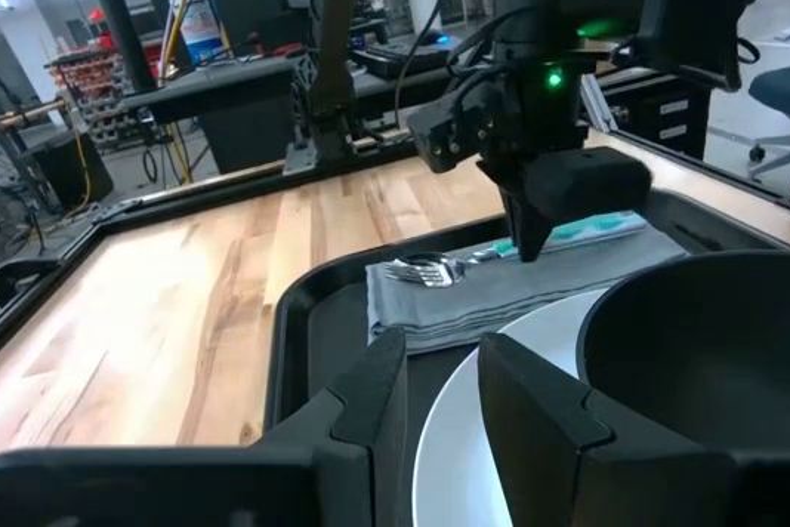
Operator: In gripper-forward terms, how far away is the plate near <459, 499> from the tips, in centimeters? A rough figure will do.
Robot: 7cm
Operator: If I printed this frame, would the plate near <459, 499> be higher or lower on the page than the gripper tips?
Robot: lower
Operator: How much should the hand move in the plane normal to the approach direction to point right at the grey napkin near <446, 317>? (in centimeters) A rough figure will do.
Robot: right: 2cm; down: 10cm
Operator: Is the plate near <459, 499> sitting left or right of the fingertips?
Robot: right
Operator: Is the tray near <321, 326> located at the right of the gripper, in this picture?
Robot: no
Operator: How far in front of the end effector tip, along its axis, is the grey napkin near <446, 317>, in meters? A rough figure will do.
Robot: 0.22m
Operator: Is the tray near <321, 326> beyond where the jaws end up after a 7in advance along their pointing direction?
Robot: yes
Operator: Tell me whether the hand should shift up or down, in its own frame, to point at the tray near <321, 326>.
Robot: down
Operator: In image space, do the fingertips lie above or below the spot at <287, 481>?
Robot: above
